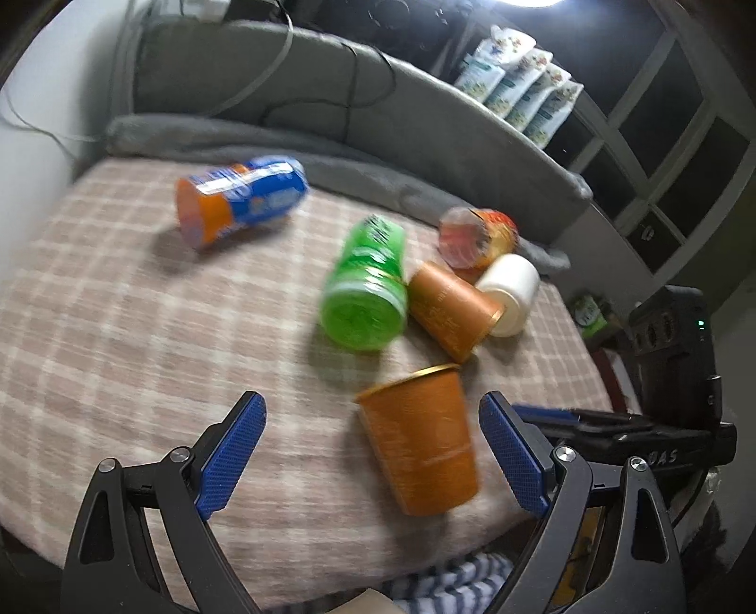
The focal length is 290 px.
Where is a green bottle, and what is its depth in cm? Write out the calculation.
Location: (363, 308)
Endpoints: (326, 282), (403, 282)
Size in pixels = 403 - 326 = 77 px
Physical size ≈ 5.6 cm
Depth = focal length × physical size / size in pixels = 290 × 5.6 / 77 = 21.1 cm
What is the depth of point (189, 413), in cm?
14.9
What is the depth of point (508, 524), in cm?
19.6
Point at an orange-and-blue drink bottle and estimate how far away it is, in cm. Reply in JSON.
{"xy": [258, 190], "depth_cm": 22.5}
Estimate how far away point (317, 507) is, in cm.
14.9
